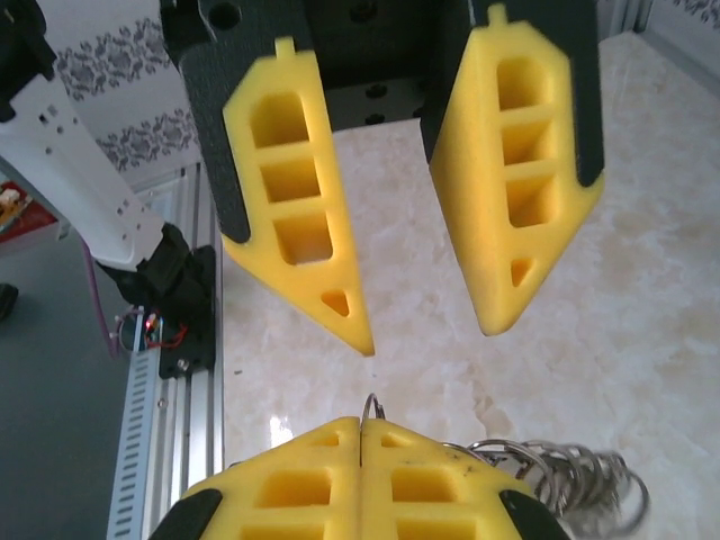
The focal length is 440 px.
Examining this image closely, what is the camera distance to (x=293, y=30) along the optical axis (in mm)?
88

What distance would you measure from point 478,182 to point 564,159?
0.70 inches

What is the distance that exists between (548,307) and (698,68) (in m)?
0.453

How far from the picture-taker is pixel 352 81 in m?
0.126

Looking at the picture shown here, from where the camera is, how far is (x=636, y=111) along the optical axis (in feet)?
1.966

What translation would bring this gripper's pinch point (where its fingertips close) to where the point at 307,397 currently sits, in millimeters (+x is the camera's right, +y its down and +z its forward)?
(-58, 98, 388)

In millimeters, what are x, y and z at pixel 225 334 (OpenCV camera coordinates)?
(-169, 75, 554)

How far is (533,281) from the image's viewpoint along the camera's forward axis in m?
0.095

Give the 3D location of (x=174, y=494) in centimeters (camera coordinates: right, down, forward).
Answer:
(-19.3, 22.9, 45.6)

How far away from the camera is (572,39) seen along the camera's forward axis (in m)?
0.089

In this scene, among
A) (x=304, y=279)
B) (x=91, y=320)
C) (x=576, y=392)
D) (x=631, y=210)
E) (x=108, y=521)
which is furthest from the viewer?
(x=91, y=320)

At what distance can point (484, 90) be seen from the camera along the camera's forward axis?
0.089 meters

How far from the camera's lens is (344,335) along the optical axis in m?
0.094

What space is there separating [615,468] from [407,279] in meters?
0.279

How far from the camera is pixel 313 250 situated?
0.108 m

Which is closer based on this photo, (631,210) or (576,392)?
(576,392)

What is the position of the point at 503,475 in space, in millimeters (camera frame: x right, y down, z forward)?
(22, 31, 68)

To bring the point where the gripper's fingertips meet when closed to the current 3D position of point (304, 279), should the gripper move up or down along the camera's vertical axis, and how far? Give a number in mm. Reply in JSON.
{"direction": "up", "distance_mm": 34}

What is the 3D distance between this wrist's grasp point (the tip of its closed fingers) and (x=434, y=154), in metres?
0.084

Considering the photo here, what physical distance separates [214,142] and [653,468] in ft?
1.427

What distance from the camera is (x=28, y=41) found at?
0.298m

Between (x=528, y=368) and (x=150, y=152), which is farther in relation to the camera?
(x=150, y=152)

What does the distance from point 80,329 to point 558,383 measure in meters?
0.625

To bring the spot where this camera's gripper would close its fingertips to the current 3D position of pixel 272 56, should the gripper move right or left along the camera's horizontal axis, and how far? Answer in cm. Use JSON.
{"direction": "left", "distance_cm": 1.8}

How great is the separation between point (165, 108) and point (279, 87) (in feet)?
2.354

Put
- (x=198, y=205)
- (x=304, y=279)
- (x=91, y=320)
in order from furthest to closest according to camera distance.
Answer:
(x=198, y=205) > (x=91, y=320) > (x=304, y=279)
